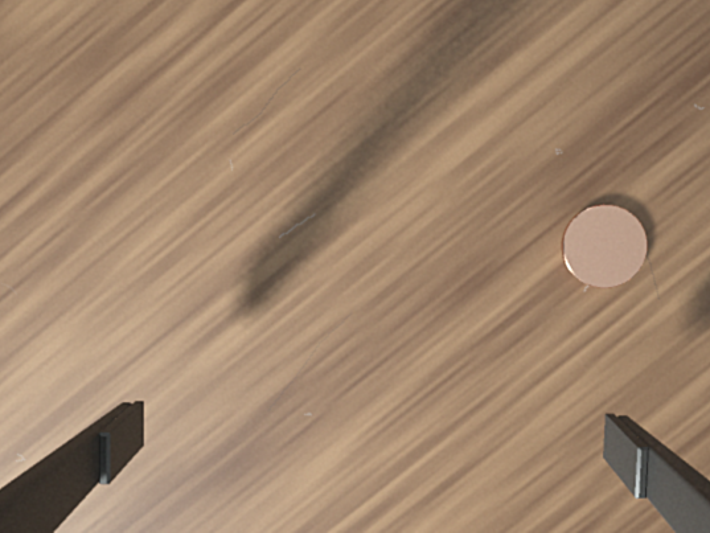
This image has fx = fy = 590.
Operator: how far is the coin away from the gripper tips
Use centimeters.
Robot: Close to 7.3 cm.
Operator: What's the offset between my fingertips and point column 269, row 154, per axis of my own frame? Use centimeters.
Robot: I'd say 2.7 cm left, 6.4 cm up and 1.8 cm forward.
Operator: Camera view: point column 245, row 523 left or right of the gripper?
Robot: Hmm, left.
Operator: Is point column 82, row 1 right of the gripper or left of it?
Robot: Hmm, left.
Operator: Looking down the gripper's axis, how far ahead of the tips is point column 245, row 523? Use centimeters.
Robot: Around 1.7 cm forward.
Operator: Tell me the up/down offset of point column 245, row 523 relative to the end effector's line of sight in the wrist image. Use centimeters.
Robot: Point column 245, row 523 is 3.3 cm down.
